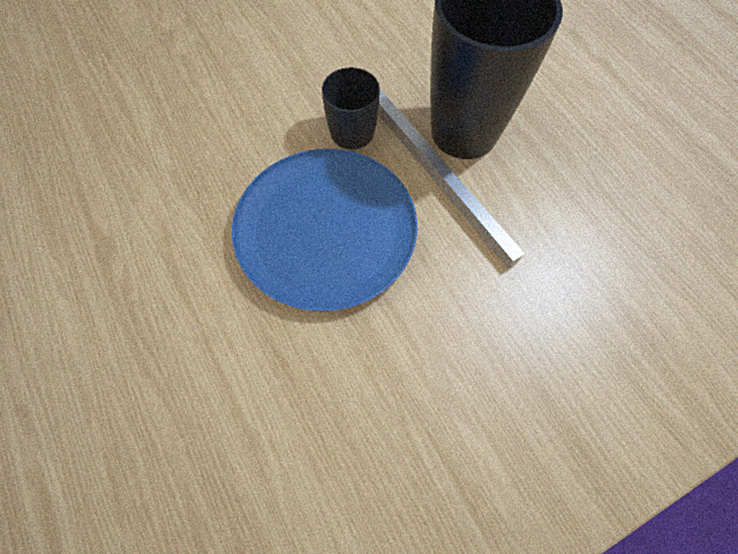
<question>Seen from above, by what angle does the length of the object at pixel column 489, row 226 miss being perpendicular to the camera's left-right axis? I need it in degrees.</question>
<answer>34</answer>
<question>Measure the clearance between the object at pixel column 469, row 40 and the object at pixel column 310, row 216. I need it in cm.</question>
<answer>5.4</answer>
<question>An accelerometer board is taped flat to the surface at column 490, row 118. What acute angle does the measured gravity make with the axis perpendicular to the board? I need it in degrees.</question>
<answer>84</answer>
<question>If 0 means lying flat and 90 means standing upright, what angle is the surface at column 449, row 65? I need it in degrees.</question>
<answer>86</answer>
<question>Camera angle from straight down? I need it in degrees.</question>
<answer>24</answer>
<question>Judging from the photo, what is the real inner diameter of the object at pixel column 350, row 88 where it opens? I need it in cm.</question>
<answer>4.6</answer>
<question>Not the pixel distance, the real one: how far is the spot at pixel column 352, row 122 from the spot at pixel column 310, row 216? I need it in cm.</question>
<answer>8.5</answer>
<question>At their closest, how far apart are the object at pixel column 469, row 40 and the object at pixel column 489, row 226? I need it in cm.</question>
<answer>1.2</answer>
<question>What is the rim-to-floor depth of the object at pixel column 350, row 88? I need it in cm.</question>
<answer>5.0</answer>
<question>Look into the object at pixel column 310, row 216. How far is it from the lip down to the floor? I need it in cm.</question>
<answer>0.9</answer>
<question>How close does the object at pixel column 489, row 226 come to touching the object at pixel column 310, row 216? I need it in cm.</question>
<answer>3.0</answer>
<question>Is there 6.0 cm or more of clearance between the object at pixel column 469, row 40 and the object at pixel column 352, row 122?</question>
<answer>No.</answer>
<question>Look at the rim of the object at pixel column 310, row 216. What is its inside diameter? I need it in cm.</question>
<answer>14.8</answer>
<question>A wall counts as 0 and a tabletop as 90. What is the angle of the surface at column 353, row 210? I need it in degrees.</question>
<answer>90</answer>
